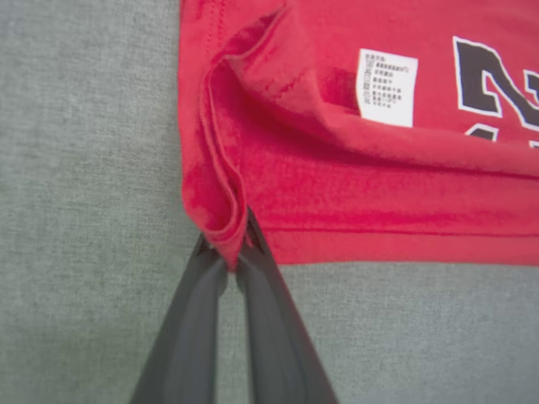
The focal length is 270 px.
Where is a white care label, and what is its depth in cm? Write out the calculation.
Pixel: (387, 86)
Edge pixels: (382, 121), (390, 53)
Size in the image = sqrt((390 - 382)^2 + (121 - 53)^2) = 68 px
Real size: about 2.9 cm
Distance from the camera = focal length * real size / size in the image = 270 * 2.9 / 68 = 11.5 cm
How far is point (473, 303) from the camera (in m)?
0.14
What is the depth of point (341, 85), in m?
0.13
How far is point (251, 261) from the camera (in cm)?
7.6
